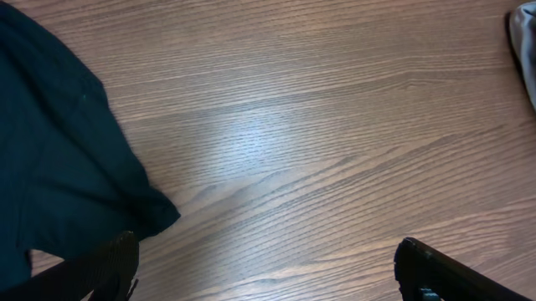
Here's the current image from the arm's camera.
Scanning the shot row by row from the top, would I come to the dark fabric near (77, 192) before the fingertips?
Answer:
yes
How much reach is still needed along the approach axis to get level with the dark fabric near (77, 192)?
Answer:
0.162 m
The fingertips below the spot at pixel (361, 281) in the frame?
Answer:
no
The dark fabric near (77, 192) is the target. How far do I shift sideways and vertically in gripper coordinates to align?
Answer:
left: 0.200 m and down: 0.091 m
